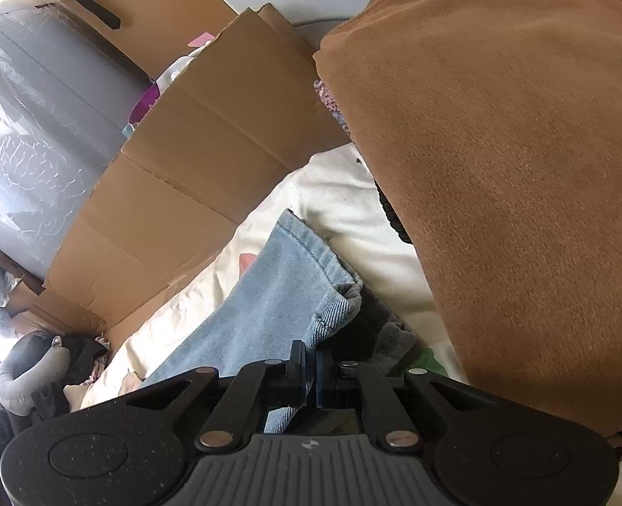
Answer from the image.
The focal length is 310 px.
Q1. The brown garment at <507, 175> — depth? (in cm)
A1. 10.6 centimeters

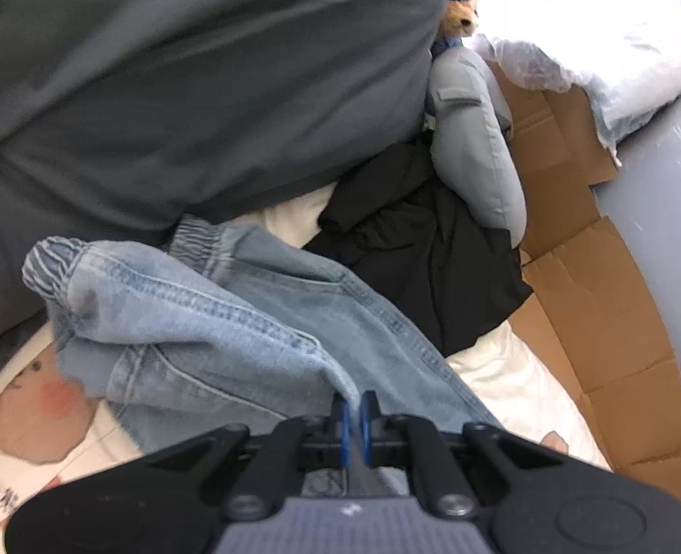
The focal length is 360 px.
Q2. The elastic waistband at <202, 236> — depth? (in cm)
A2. 30.7 centimeters

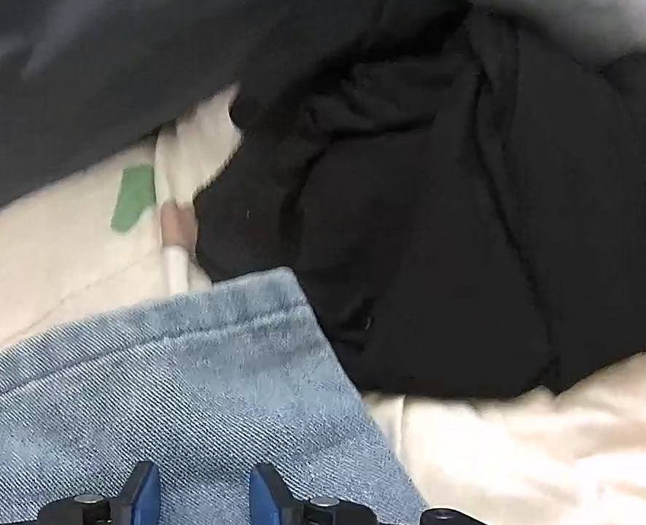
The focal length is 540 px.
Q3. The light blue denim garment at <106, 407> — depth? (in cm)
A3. 14.6 centimeters

